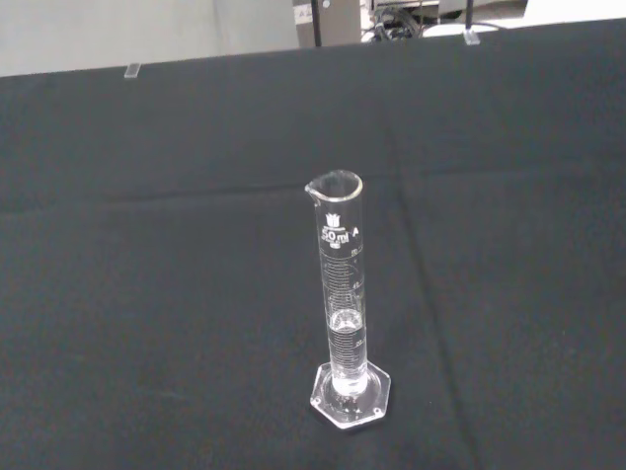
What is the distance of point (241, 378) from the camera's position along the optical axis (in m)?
0.474

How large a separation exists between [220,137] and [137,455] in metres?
0.417

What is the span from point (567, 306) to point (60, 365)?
41.9cm

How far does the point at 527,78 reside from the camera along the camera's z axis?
0.794 meters

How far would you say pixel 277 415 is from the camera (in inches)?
17.56

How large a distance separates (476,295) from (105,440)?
0.316m

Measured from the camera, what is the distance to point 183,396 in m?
0.466

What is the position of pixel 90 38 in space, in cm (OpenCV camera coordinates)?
(-68.9, -61.2, 189.0)

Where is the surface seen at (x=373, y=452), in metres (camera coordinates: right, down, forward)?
(0.042, 0.151, 0.418)

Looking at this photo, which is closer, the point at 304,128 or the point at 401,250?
the point at 401,250

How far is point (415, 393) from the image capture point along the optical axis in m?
0.451

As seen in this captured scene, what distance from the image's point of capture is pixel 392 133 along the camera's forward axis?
2.357 ft

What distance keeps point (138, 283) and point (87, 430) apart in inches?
5.93

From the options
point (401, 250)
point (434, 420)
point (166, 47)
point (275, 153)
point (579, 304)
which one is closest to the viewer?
point (434, 420)

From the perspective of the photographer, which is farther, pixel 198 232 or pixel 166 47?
pixel 166 47

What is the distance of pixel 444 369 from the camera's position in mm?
465

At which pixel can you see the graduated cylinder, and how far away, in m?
(343, 306), 0.376 m

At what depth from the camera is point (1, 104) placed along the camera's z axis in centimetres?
85.6
